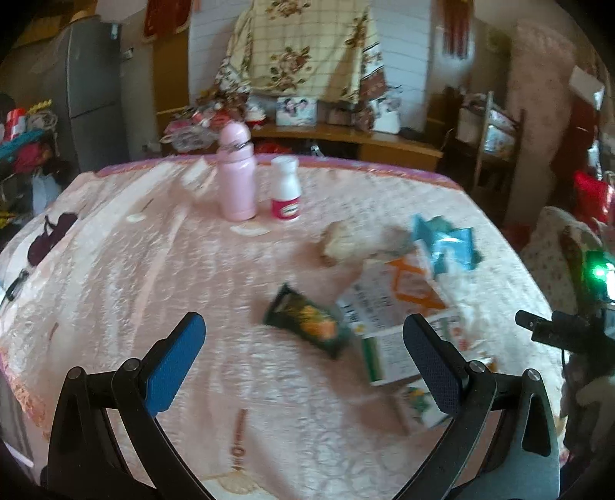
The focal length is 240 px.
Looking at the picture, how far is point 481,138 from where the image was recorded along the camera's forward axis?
1.005 metres

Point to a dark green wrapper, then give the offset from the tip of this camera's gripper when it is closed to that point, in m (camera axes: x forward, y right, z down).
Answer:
[308,327], offset (0.094, 0.004, 0.040)

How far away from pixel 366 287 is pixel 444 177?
67.8cm

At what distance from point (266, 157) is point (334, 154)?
87.4 centimetres

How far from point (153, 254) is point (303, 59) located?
1470 millimetres

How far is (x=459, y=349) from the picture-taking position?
0.569ft

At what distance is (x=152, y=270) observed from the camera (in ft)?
0.979

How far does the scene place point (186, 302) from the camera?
0.871 feet

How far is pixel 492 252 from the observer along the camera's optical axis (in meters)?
0.375

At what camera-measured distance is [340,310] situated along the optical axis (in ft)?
0.823

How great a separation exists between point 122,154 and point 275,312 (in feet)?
6.954

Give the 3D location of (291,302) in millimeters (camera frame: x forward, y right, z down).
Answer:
(242, -12, 52)

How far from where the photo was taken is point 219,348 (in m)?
0.222

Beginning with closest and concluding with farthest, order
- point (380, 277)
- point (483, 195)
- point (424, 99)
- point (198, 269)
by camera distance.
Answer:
point (380, 277) → point (198, 269) → point (483, 195) → point (424, 99)

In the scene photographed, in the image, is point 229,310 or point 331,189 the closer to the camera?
point 229,310

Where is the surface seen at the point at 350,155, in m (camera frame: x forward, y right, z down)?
(1.414, 0.298, -0.617)

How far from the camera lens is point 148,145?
158.2cm

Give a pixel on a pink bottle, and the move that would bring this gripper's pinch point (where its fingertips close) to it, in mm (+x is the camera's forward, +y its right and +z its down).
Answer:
(235, 173), offset (221, -108, -158)

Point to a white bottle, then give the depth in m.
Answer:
(285, 189), 0.370 m
